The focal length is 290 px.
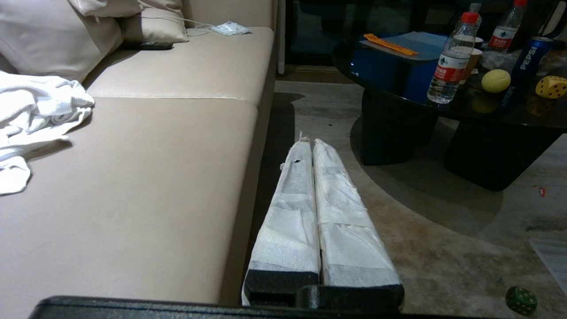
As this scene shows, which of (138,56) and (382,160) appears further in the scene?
(382,160)

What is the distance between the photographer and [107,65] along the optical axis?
0.927 metres

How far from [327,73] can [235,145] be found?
5.634ft

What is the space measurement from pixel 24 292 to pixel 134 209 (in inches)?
5.70

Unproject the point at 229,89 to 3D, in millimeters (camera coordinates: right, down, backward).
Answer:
(-151, -212, -807)

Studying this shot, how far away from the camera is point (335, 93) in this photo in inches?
72.59

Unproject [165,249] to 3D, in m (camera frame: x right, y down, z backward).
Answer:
(-0.152, 0.110, -0.372)

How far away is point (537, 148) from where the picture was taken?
95.8 centimetres

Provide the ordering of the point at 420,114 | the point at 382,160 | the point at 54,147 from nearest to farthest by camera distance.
1. the point at 54,147
2. the point at 420,114
3. the point at 382,160

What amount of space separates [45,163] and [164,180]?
219 millimetres

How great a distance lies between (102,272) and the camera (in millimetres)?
342

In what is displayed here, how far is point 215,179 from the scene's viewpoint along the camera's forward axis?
1.601ft

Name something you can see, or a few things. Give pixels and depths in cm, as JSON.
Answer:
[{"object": "yellow die", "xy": [550, 87], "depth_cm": 78.3}, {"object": "dark green die", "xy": [522, 300], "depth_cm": 73.9}, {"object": "fuzzy yellow-green tennis ball", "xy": [496, 81], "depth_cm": 78.8}]

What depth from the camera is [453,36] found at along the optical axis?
0.668m

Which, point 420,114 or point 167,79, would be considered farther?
point 420,114

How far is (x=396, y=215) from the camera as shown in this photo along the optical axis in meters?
1.017

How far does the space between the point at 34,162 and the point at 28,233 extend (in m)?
0.175

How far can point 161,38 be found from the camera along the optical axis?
1.100 meters
